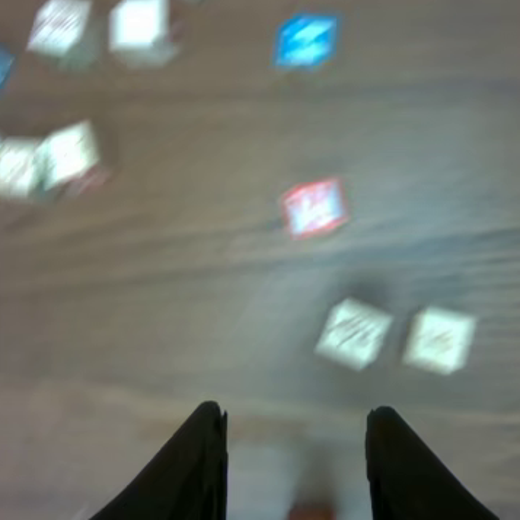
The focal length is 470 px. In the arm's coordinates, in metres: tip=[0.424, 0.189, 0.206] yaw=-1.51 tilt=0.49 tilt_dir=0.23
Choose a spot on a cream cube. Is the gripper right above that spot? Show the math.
Cream cube: pixel (357, 324)
Where the gripper would land: (338, 333)
Gap right in the picture ≈ 0.011 m
Gap up in the picture ≈ 0.005 m
Picture right, in the arm's axes = (cos(yaw), sin(yaw)) = (cos(-1.51), sin(-1.51)) = (0.061, -0.998)
Picture up, in the arm's axes = (-sin(yaw), cos(yaw)) = (0.998, 0.061)
Move = gap right × picture right + gap up × picture up = 0.011 × (0.061, -0.998) + 0.005 × (0.998, 0.061) = (0.006, -0.011) m
Goal = tip + move = (0.424, 0.189) + (0.006, -0.011) = (0.430, 0.178) m
Length of the move = √(0.006² + (-0.011)²) = 0.013 m
Lined up (within 0.02 m)? 0.013 < 0.02, so yes
